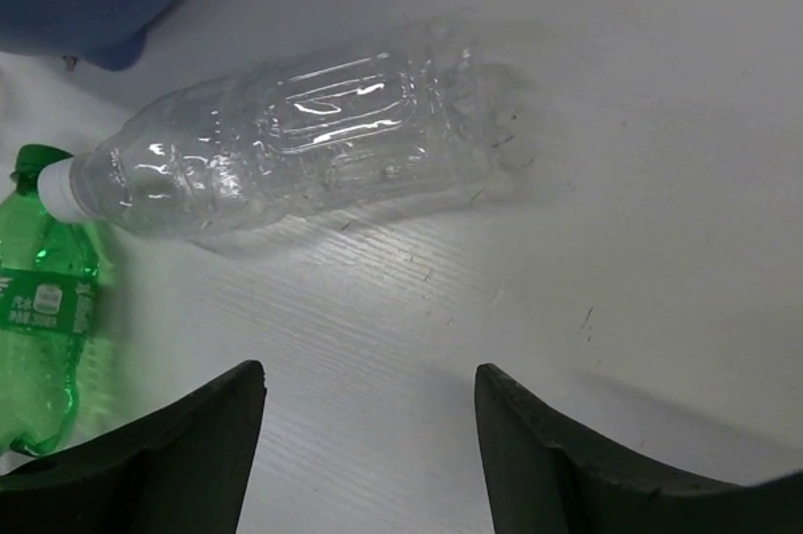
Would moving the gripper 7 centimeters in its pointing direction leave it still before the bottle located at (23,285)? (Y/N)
Y
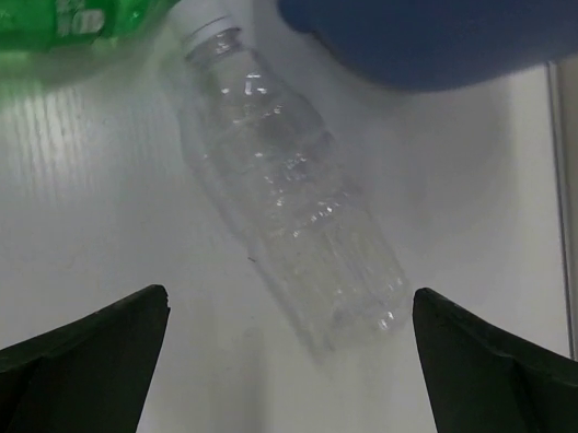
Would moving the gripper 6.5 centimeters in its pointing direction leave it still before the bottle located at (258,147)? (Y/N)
Y
